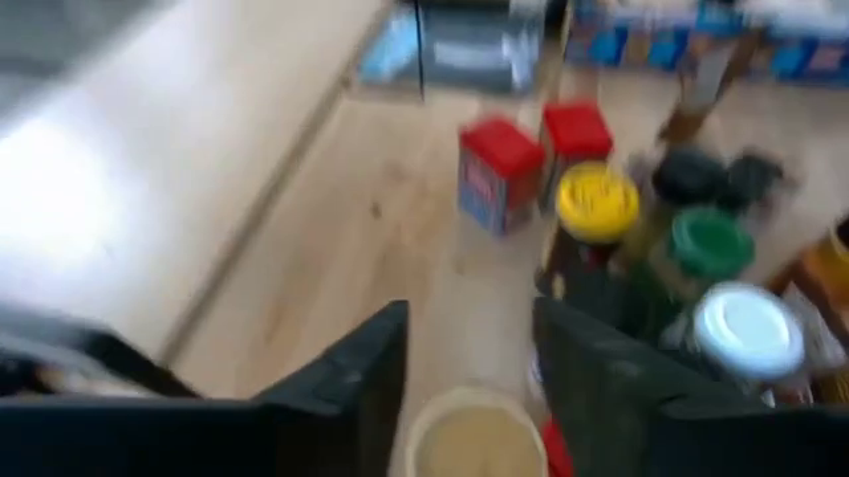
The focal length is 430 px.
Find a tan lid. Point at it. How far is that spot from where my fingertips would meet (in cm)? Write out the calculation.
Where the fingertips would meet: at (467, 317), depth ≈ 11.0 cm
Tan lid: at (474, 439), depth ≈ 18.2 cm
Forward = object depth − fingertip depth = 18.2 − 11.0 = 7.2 cm
Right of the fingertips ≈ 1.0 cm
Down from the fingertips ≈ 6.5 cm
Total distance = √(forward² + right² + down²) = √(7.2² + 1.0² + 6.5²) = 9.8 cm
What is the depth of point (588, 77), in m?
0.529
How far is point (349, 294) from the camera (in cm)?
35.5
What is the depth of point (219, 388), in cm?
31.2
